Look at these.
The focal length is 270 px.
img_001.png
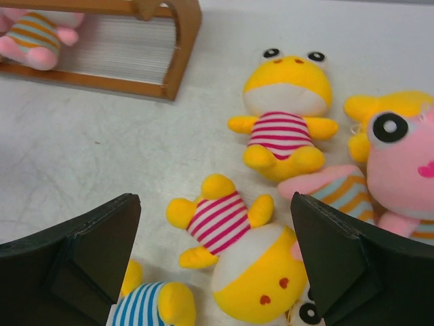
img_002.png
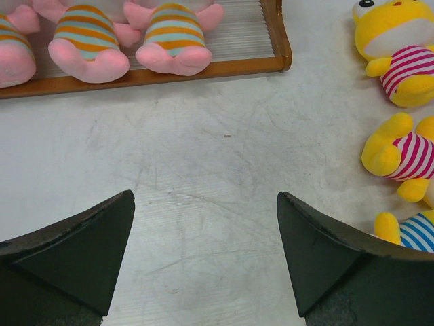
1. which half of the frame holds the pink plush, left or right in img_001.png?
right
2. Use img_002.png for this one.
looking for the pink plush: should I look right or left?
left
